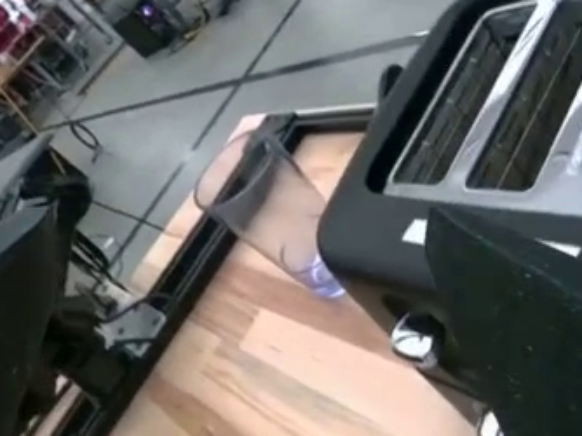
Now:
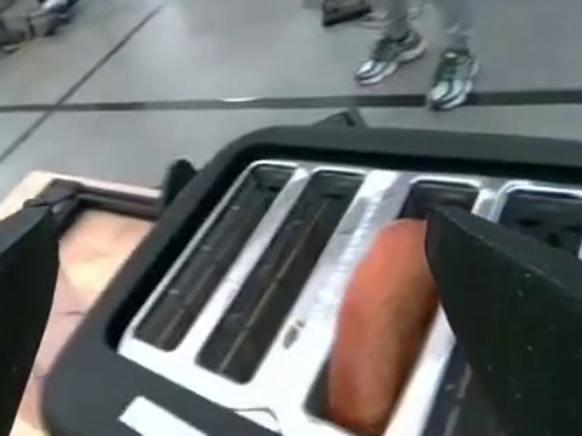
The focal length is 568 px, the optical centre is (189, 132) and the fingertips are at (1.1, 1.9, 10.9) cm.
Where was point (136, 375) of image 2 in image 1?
[409, 206]
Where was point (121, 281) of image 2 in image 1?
[369, 142]
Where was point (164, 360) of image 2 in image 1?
[434, 190]
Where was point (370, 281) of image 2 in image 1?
out of view
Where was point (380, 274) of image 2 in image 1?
out of view
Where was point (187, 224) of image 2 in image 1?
[423, 84]
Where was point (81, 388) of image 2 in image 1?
[356, 225]
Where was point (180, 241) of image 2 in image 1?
[420, 102]
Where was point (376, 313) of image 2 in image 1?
out of view
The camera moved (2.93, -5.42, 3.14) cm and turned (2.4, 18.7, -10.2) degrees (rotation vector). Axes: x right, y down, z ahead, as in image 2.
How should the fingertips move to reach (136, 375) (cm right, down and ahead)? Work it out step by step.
Same point in image 1: (409, 206)
Lens distortion: small
Corrected for the turn = (409, 206) rotated by (-2.4, -18.7, 10.2) degrees = (198, 245)
Disparity in y = 245 - 375 = -130 px
Pixels from centre = 245 - 132 = 113 px
Depth = (focal length × move down - pixels from centre × move ahead) / disparity = (568 × (-5.42) - 113 × 3.14) / (-130) = (-3078.56 - 354.82) / (-130) = -3433.38 / (-130) = 26.4 cm
Right of the camera = (x - centre x) × depth / focal length = (136 - 189) × 26.4 / 568 = -2.5 cm
Down from the camera = (y - centre y) × depth / focal length = (375 - 132) × 26.4 / 568 = 11.3 cm
From the fingertips = (right, down, depth) - fingertips = (-2.5, 11.3, 26.4) - (1.1, 1.9, 10.9) = (-3.6, 9.4, 15.5) cm
Between the fingers? no
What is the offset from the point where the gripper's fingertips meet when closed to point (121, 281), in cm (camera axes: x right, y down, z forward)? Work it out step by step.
Same point in image 1: (369, 142)
Lens distortion: small
Corrected for the turn = (369, 142) rotated by (-2.4, -18.7, 10.2) degrees = (173, 179)
Disparity in y = 179 - 281 = -102 px
Pixels from centre = 179 - 132 = 47 px
Depth = (focal length × move down - pixels from centre × move ahead) / disparity = (568 × (-5.42) - 47 × 3.14) / (-102) = (-3078.56 - 147.58) / (-102) = -3226.14 / (-102) = 31.6 cm
Right of the camera = (x - centre x) × depth / focal length = (121 - 189) × 31.6 / 568 = -3.8 cm
Down from the camera = (y - centre y) × depth / focal length = (281 - 132) × 31.6 / 568 = 8.3 cm
From the fingertips = (right, down, depth) - fingertips = (-3.8, 8.3, 31.6) - (1.1, 1.9, 10.9) = (-4.9, 6.4, 20.7) cm
Between the fingers? no
